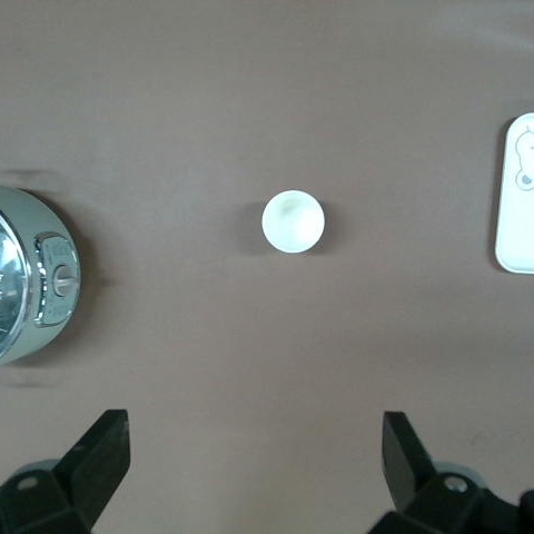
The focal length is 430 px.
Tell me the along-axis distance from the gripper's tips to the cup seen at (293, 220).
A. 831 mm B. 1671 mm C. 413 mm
C.
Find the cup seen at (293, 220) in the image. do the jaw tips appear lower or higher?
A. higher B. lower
B.
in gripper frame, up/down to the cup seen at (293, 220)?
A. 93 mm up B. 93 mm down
A.
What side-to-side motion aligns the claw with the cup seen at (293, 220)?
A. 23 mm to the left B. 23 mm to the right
B.
